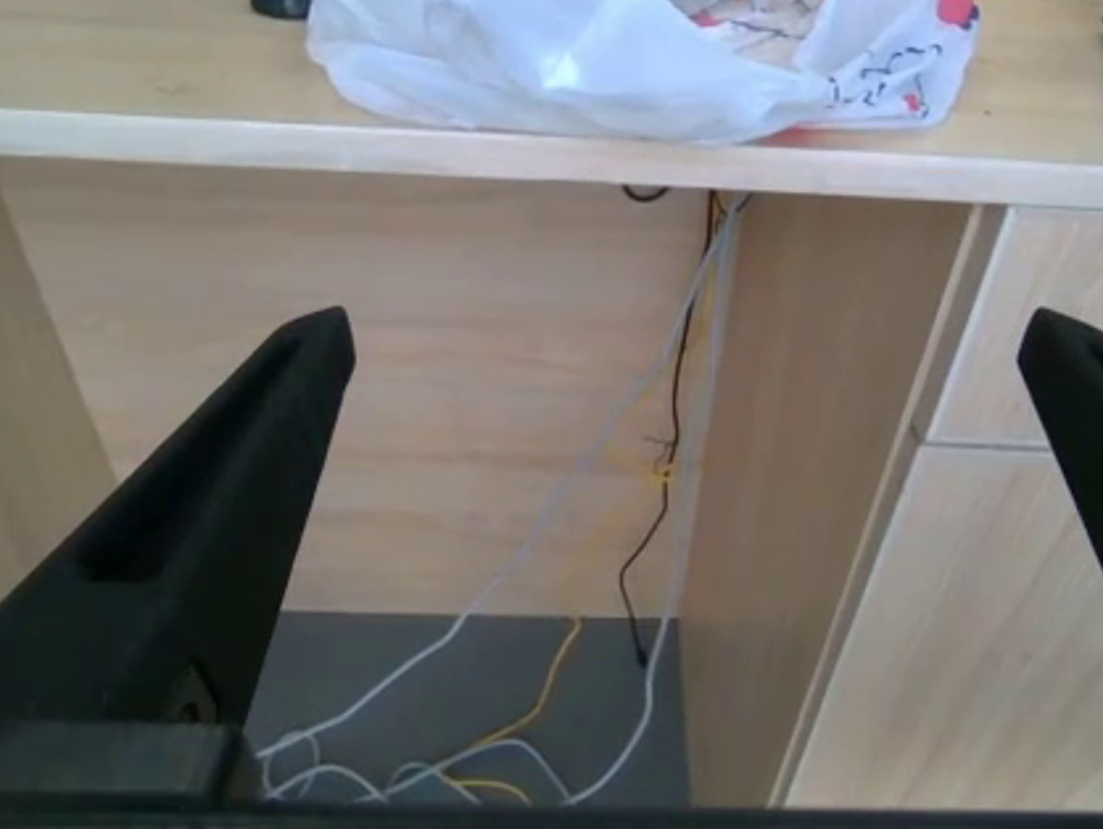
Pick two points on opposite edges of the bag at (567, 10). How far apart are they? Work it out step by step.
Physical span ≈ 29.2 cm
Endpoints: (312, 10), (977, 10)
Apparent span = 977 - 312 = 665 px
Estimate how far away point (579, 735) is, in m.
1.096
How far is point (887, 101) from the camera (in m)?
0.333
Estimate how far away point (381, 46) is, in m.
0.323
